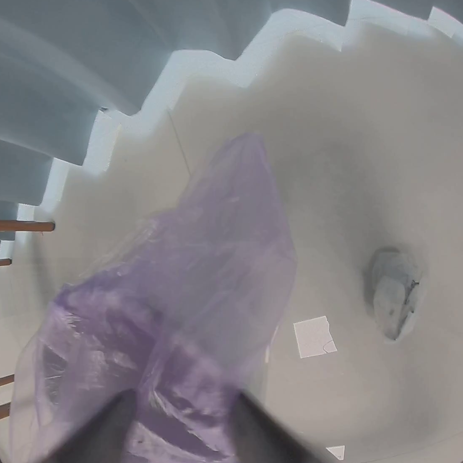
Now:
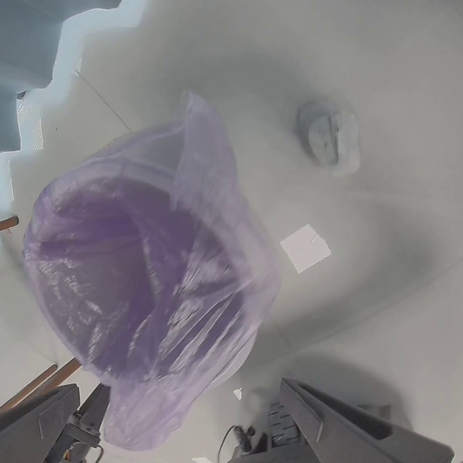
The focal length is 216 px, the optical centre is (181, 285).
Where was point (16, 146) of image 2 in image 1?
[80, 161]
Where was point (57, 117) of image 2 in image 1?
[131, 149]
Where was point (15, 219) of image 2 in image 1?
[52, 226]
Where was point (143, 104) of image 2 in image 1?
[222, 179]
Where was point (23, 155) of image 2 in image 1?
[84, 171]
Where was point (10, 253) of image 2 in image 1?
[35, 248]
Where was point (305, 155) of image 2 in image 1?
[362, 301]
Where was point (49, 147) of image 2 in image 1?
[112, 175]
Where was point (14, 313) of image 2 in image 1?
[16, 304]
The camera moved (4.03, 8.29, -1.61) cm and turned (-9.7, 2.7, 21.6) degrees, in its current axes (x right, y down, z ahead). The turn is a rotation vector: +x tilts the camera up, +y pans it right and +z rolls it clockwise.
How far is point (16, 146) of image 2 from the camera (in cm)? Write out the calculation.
In image 1: (80, 161)
Lens distortion: too large to triangulate
Depth ≈ 37.2 cm
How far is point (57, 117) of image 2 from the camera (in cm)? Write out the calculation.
In image 1: (131, 149)
Lens distortion: too large to triangulate
Depth ≈ 35.3 cm
